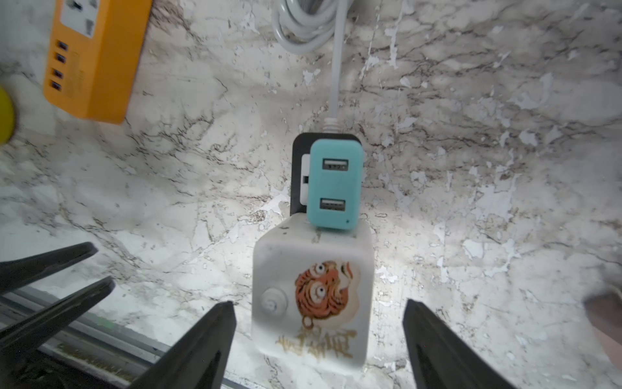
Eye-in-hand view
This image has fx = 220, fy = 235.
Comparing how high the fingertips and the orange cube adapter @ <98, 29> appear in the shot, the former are lower.
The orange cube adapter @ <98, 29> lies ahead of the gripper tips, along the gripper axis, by 14.2 cm.
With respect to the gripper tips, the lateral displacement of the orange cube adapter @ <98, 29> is 17.0 cm left.
